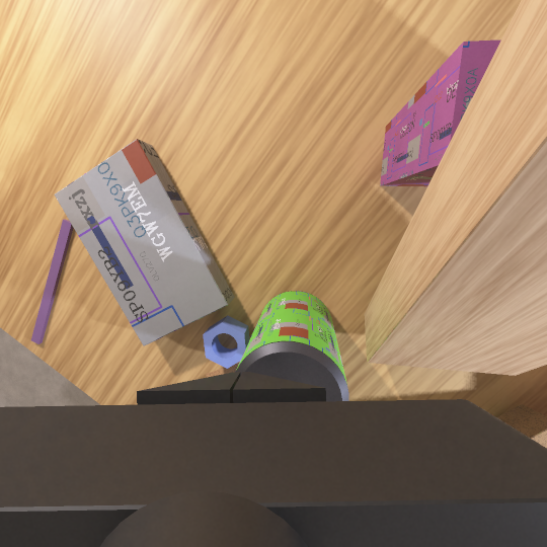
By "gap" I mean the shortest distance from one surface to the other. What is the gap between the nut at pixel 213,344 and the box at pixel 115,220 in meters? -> 0.013
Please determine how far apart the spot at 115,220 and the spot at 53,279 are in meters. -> 0.109
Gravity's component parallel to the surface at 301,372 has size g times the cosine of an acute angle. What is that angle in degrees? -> 90
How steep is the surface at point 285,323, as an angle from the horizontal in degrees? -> 90
